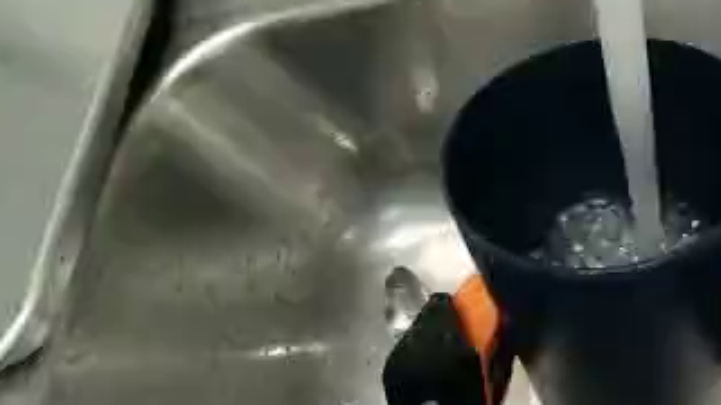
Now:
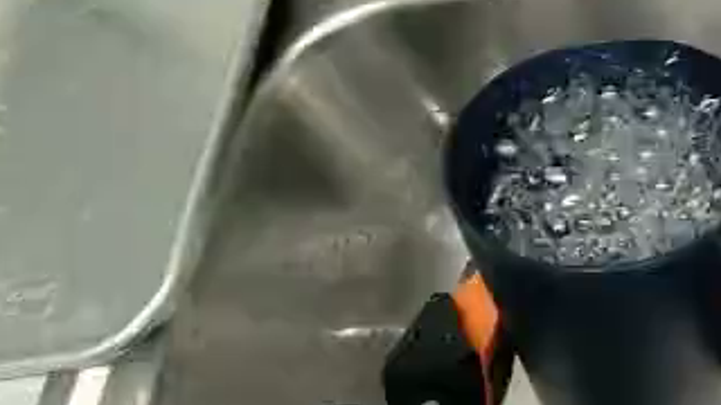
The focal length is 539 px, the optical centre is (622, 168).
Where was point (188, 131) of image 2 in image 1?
[65, 161]
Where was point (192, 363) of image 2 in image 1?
[72, 389]
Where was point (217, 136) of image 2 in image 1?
[82, 162]
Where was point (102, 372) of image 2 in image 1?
out of view
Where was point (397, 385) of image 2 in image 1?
on the gripper
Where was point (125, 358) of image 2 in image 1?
out of view
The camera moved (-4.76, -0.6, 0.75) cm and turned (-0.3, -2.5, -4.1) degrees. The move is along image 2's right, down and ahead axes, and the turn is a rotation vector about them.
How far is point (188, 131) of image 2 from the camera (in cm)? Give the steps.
In image 1: (65, 161)
Lens distortion: too large to triangulate
Depth ≈ 26.5 cm
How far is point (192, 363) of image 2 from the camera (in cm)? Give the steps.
In image 1: (72, 389)
Lens distortion: too large to triangulate
Depth ≈ 22.4 cm
